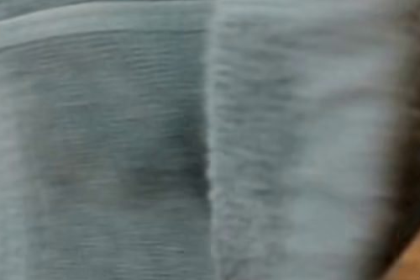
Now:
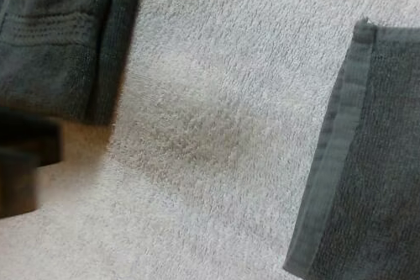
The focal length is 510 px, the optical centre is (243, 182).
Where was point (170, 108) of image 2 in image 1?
out of view
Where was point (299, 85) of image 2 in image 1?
out of view
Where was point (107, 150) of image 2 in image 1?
out of view
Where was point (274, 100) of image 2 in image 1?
out of view
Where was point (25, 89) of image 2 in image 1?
out of view
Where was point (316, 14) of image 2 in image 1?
out of view
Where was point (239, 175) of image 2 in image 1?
out of view
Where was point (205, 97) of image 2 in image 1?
out of view
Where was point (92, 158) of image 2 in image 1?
out of view
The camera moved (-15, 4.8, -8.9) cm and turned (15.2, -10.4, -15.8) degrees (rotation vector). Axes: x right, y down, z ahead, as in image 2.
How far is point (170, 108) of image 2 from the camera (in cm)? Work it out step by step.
Same point in image 1: out of view, so can't triangulate
Depth ≈ 39.6 cm
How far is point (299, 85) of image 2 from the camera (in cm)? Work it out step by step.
Same point in image 1: out of view, so can't triangulate
Depth ≈ 34.1 cm
